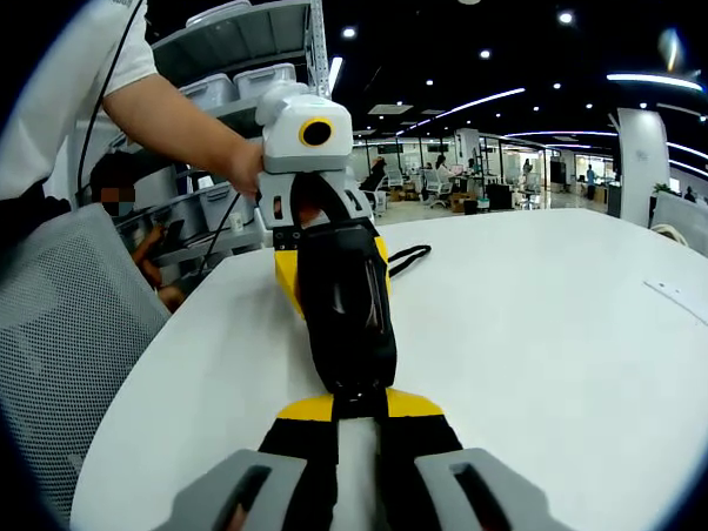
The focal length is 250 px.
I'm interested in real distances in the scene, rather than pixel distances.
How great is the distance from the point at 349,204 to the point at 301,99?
0.326 ft

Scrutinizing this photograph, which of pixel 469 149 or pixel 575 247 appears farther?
pixel 469 149

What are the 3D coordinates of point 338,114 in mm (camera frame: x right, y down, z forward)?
(-12, -111, 159)

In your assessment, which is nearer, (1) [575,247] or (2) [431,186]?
(1) [575,247]

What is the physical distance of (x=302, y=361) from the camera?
0.519 ft

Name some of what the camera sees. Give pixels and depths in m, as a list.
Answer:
- tape measure (348, 295): 0.114 m

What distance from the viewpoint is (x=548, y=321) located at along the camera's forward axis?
14.9 cm

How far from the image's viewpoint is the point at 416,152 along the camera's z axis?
5286 millimetres

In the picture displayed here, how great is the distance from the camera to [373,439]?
96mm

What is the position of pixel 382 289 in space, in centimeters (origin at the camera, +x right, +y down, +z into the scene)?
(1.4, 1.2, 12.1)

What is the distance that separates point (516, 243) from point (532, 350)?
0.844 feet

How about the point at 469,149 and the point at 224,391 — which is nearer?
the point at 224,391

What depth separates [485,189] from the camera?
12.816 feet

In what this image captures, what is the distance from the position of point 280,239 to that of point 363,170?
18.089 feet

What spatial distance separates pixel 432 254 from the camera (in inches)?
12.68

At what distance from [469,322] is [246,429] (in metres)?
0.168

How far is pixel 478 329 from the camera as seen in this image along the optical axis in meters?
0.162

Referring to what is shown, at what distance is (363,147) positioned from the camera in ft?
17.086
